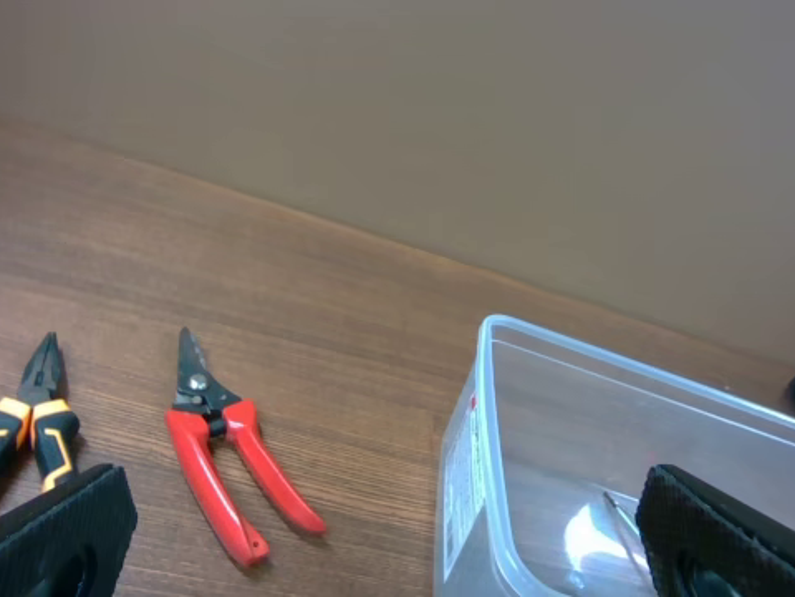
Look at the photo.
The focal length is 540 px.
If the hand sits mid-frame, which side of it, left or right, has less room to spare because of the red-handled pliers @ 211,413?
left

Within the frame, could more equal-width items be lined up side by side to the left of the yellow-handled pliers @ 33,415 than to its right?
no

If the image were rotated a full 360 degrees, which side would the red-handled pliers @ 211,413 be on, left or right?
left

